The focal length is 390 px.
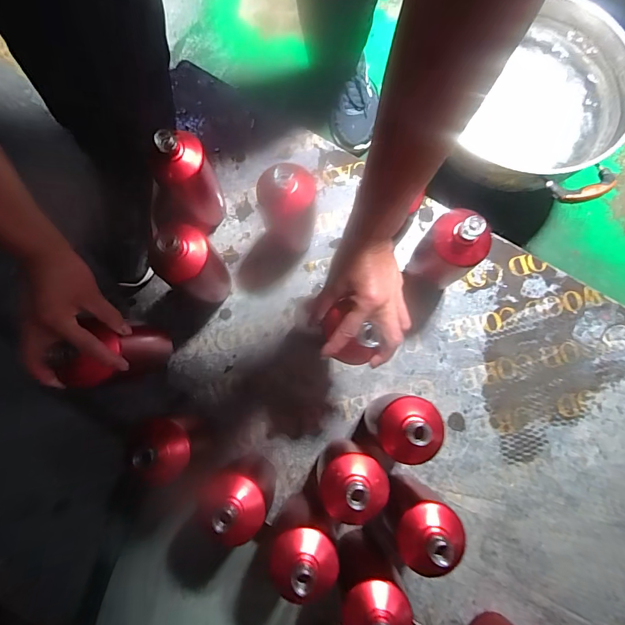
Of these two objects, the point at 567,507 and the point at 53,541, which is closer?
the point at 567,507

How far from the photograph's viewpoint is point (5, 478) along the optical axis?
0.67m

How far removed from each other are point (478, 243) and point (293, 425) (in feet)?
1.27

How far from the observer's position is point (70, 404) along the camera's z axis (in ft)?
2.57

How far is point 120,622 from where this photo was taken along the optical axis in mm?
657

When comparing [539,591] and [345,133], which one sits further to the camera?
[345,133]

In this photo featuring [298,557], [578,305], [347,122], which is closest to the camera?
[298,557]

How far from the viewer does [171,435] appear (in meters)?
0.45

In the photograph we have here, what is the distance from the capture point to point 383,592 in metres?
0.44

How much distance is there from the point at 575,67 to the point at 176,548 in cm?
112.2

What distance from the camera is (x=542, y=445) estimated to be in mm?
619

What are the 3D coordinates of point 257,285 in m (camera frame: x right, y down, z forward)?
(-0.094, -0.046, 0.666)

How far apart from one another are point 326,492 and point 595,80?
2.633ft

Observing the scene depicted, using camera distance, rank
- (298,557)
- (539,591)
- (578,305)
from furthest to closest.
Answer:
(578,305) → (539,591) → (298,557)

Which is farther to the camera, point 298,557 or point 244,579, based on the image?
point 244,579

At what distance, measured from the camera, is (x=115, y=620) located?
658mm

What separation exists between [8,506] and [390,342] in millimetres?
707

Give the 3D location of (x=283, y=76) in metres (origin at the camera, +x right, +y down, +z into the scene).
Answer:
(-0.062, -0.515, 0.850)

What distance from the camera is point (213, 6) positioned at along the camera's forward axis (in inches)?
34.85

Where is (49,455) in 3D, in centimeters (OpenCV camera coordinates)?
(-49.6, 26.9, 73.2)

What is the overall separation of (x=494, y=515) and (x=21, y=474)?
31.59 inches

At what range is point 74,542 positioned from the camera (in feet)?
2.26

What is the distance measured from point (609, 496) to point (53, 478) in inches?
37.23
